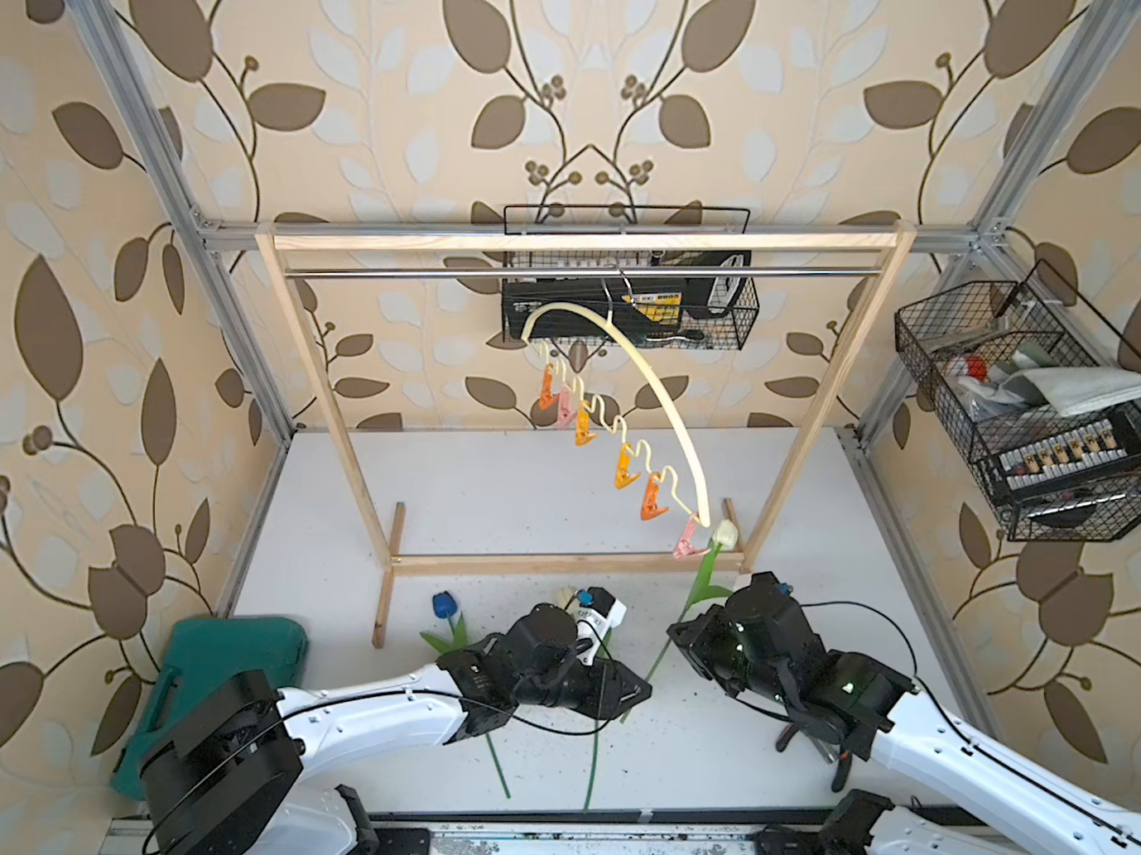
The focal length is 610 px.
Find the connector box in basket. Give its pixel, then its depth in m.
(1021, 466), 0.709 m
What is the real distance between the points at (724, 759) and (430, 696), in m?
0.484
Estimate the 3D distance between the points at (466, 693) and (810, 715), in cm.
32.0
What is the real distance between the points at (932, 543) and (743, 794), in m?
0.589
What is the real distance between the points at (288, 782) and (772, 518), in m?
0.721
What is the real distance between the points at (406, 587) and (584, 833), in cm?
45.5
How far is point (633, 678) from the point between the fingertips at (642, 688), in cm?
4.6
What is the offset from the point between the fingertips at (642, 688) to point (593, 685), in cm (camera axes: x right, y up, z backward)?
-6.8, 2.7, 7.4
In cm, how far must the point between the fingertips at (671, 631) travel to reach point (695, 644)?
11.1
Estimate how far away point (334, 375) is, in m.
1.153
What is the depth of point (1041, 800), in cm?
45.4
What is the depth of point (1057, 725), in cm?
81.7
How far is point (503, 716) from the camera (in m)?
0.622
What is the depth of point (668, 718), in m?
0.873
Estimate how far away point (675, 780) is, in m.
0.821
